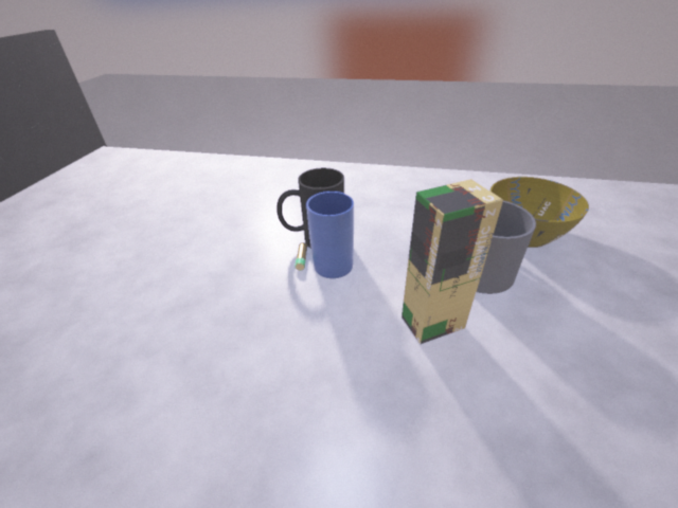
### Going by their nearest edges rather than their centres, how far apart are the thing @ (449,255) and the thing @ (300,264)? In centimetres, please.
15.5

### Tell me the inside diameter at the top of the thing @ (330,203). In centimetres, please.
5.6

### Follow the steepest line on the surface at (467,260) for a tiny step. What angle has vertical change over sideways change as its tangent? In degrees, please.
90

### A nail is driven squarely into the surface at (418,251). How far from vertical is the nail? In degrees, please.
90

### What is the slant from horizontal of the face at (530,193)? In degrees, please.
69

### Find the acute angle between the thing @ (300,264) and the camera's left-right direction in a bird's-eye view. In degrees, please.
89

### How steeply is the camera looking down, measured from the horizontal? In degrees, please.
39

